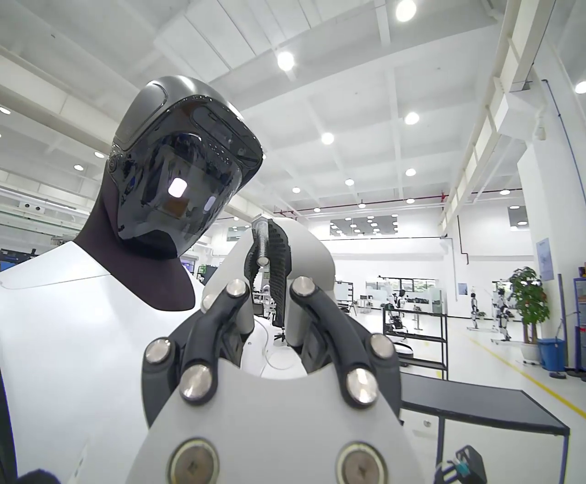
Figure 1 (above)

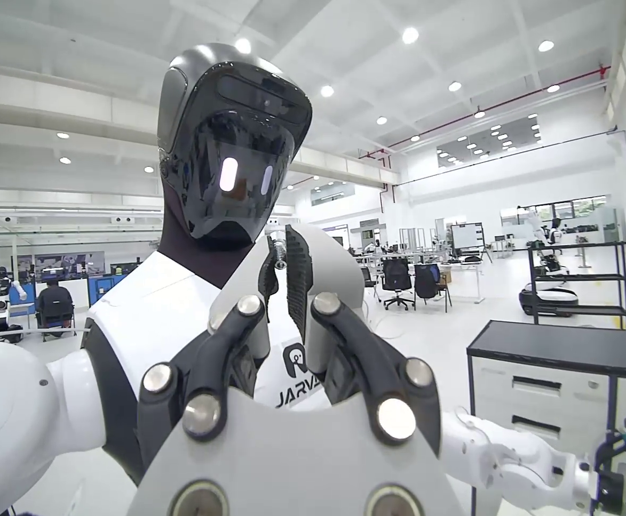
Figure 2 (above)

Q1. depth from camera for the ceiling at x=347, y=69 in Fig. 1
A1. Looks like 3.14 m.

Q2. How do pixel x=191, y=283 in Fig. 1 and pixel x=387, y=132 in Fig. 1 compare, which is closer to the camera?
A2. It's pixel x=191, y=283 in Fig. 1.

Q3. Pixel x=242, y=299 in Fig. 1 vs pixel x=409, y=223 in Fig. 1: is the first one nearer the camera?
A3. yep

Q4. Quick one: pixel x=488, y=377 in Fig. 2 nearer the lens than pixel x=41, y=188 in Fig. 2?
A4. yep

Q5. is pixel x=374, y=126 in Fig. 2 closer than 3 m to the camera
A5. nope

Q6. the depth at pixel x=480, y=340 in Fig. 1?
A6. Close to 4.39 m.

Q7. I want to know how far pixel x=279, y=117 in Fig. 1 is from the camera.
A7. Roughly 4.05 m from the viewpoint.

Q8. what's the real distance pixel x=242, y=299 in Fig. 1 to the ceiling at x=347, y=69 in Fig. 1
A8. ~4.06 m

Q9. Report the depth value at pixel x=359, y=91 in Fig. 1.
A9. About 3.53 m from the camera.

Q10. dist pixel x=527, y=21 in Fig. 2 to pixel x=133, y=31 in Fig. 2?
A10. About 5.50 m, straight-line.

